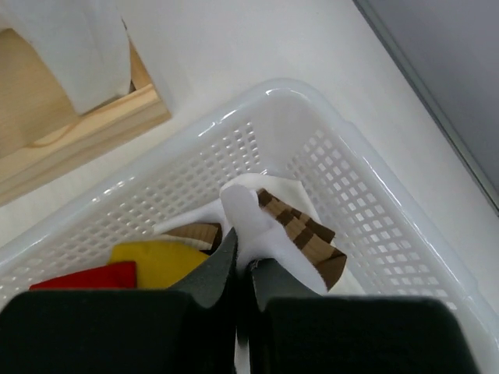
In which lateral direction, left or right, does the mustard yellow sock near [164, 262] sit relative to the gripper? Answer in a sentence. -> From the hand's current position, the mustard yellow sock near [164, 262] is to the left.
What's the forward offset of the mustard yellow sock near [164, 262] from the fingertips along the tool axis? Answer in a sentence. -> The remaining forward travel before the fingers are even with the mustard yellow sock near [164, 262] is 4 cm.
